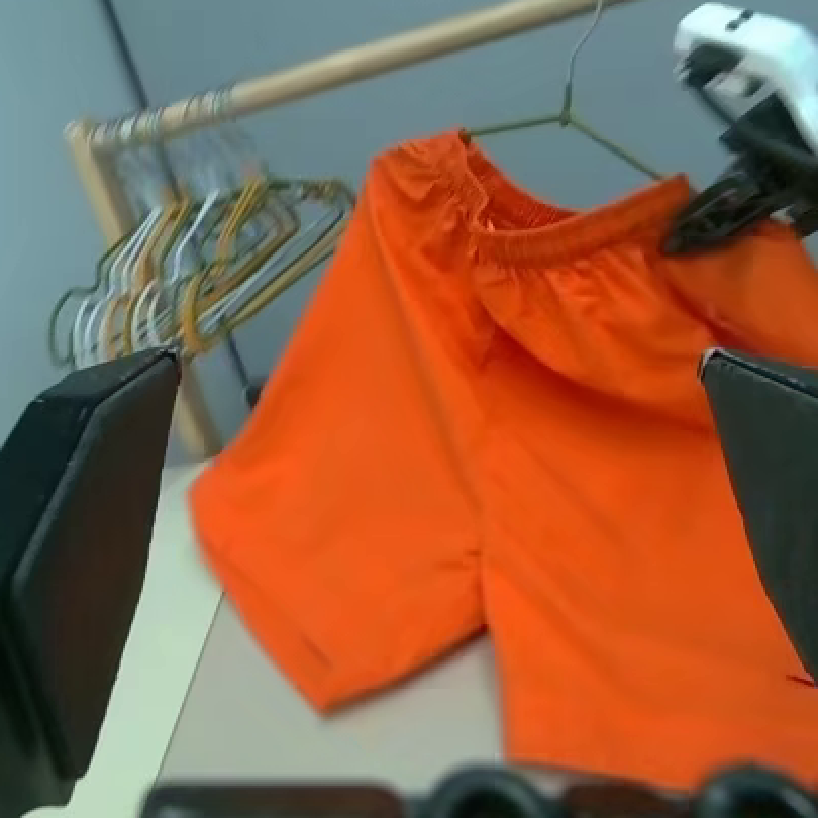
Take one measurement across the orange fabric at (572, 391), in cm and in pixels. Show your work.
Real span ≈ 26.2 cm
Opposite edges: (505, 719), (611, 207)
Apparent span = √((611 - 505)² + (719 - 207)²) = 523 px
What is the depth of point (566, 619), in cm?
39.0
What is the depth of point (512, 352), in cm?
48.7
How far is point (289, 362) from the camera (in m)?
0.538
